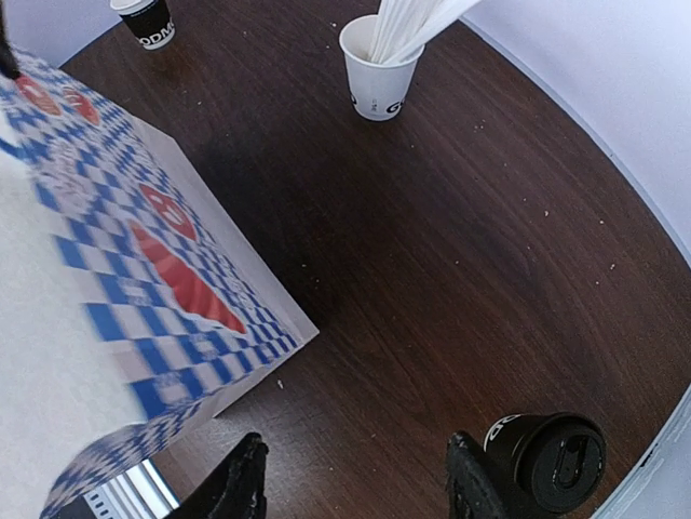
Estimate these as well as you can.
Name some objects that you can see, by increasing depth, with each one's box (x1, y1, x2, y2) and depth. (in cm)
- black coffee cup: [485, 413, 606, 515]; 21.3 cm
- white paper cup: [339, 15, 424, 121]; 37.2 cm

